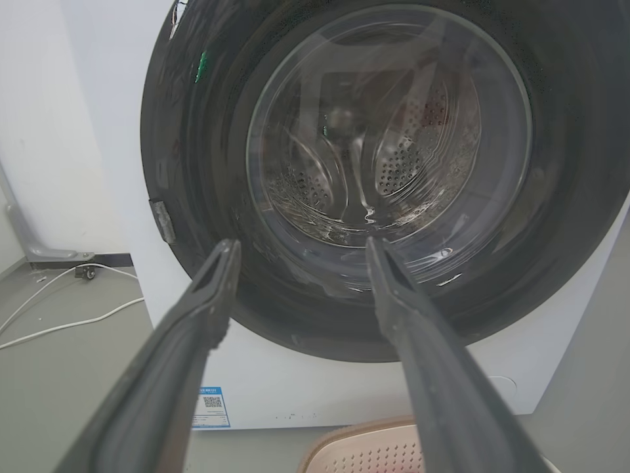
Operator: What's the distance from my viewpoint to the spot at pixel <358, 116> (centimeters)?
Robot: 35.5 centimeters
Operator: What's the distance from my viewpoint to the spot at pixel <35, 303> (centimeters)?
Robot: 92.4 centimeters
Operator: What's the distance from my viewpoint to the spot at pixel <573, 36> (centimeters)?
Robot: 26.4 centimeters
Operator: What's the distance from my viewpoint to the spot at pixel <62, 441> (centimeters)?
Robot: 57.3 centimeters
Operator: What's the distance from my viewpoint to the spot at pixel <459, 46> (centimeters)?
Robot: 30.1 centimeters
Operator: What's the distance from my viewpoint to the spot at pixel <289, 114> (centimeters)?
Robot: 34.0 centimeters
